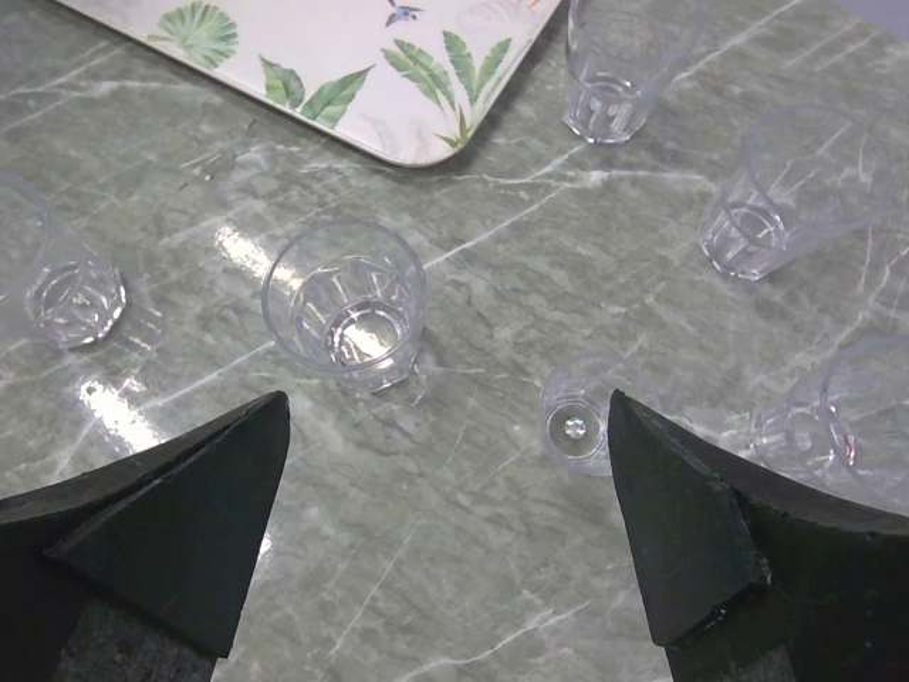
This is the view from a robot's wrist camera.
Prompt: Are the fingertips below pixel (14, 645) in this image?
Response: No.

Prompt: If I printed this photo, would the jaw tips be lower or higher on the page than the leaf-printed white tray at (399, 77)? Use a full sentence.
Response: In the photo, the jaw tips appear lower than the leaf-printed white tray at (399, 77).

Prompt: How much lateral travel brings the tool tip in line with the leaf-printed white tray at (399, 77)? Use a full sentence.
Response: The left/right displacement of the leaf-printed white tray at (399, 77) relative to the tool tip is 4.8 centimeters left.

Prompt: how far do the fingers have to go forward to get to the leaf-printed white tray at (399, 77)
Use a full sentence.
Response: Along where the gripper points, the separation between its tips and the leaf-printed white tray at (399, 77) is 34.6 centimeters.

